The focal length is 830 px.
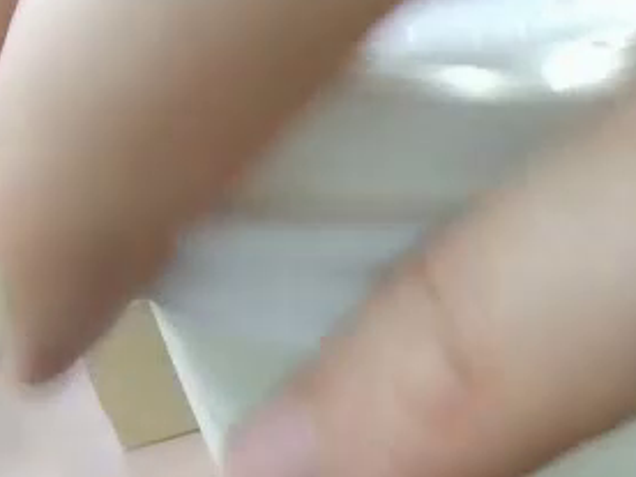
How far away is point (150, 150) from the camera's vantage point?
0.07 metres

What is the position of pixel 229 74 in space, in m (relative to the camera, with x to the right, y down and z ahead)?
(-0.007, -0.012, 0.062)

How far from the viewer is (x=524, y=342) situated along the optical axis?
2.34 inches

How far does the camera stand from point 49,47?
6.3 cm

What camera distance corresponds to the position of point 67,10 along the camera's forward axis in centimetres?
6.2

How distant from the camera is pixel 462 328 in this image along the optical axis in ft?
0.20

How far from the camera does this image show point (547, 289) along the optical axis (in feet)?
0.19

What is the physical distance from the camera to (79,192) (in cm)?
6.6

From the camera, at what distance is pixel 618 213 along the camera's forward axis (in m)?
0.06

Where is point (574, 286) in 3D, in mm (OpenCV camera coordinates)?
(18, 4, 57)

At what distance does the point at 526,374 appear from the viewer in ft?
0.20

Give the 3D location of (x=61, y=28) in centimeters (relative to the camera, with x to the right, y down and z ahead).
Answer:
(-2.1, -1.6, 6.3)
